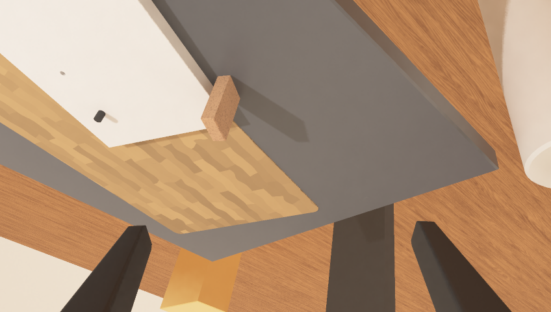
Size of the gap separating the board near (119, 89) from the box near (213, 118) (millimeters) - 6 millimeters
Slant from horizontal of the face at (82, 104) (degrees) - 0 degrees
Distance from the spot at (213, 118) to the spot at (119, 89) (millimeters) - 122 millimeters
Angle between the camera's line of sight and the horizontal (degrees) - 36 degrees
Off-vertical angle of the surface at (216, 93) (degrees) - 0 degrees
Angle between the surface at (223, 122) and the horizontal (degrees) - 90 degrees
